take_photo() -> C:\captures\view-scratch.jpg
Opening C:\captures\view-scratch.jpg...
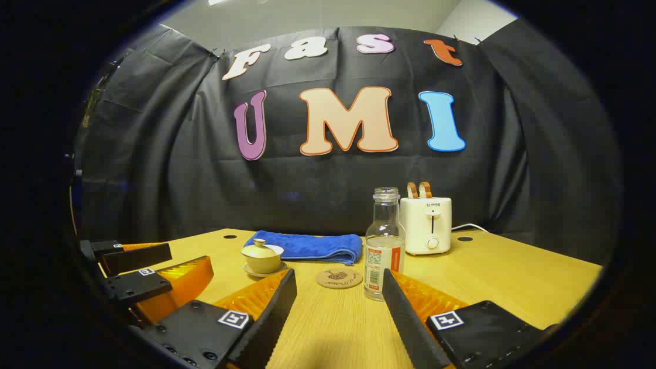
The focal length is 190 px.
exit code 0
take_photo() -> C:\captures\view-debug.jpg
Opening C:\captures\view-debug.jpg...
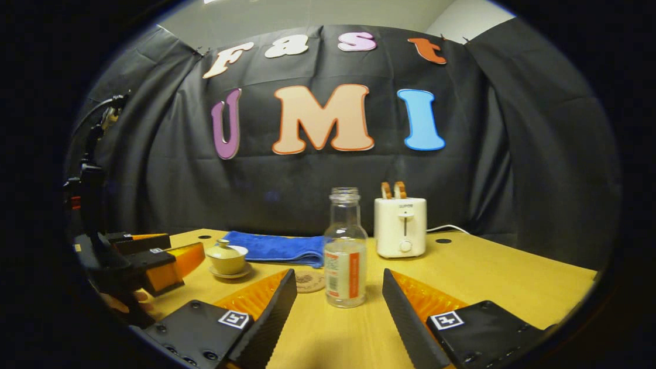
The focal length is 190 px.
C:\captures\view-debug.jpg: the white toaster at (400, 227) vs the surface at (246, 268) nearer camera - The surface at (246, 268).
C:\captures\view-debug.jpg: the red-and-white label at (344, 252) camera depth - 22.5 cm.
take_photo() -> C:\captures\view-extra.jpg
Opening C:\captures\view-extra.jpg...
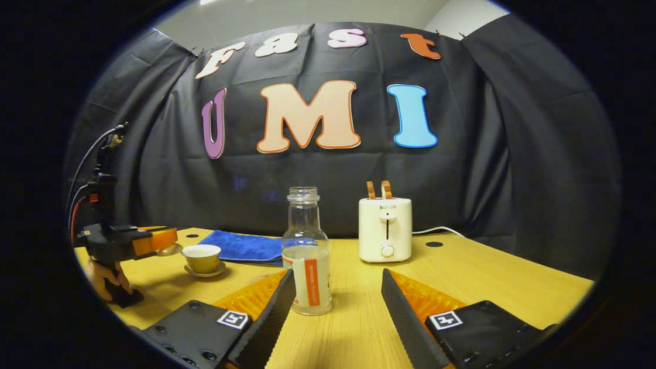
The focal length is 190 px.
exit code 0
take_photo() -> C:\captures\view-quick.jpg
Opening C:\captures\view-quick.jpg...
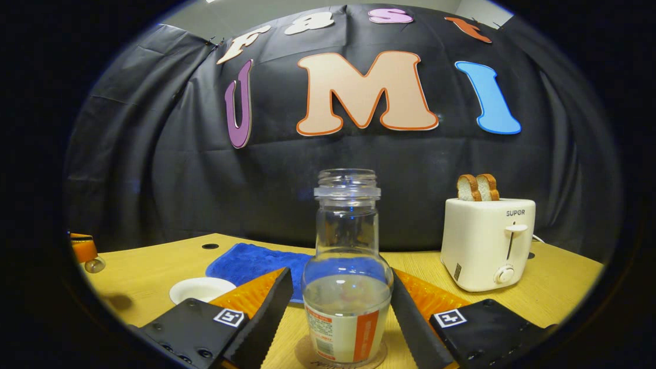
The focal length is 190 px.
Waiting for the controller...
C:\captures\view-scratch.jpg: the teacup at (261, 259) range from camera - 31.3 cm.
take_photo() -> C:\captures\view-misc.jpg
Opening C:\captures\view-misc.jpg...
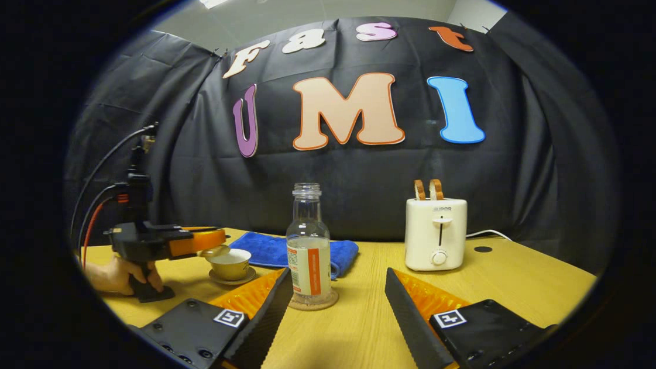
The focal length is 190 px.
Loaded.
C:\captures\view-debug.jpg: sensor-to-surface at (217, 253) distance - 29.0 cm.
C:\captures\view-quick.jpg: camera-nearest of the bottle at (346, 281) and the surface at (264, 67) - The bottle at (346, 281).
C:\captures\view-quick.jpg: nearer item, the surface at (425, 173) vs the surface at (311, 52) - The surface at (425, 173).
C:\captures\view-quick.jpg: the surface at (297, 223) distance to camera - 52.1 cm.
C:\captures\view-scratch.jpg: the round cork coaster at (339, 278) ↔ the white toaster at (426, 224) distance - 26.3 cm.
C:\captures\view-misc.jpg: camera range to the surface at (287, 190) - 66.0 cm.
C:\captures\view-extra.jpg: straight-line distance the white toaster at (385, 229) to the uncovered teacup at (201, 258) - 39.1 cm.
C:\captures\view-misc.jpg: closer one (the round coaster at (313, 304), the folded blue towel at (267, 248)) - The round coaster.
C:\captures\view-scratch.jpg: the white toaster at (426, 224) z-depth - 41.1 cm.
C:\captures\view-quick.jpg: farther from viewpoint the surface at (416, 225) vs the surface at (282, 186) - The surface at (282, 186).
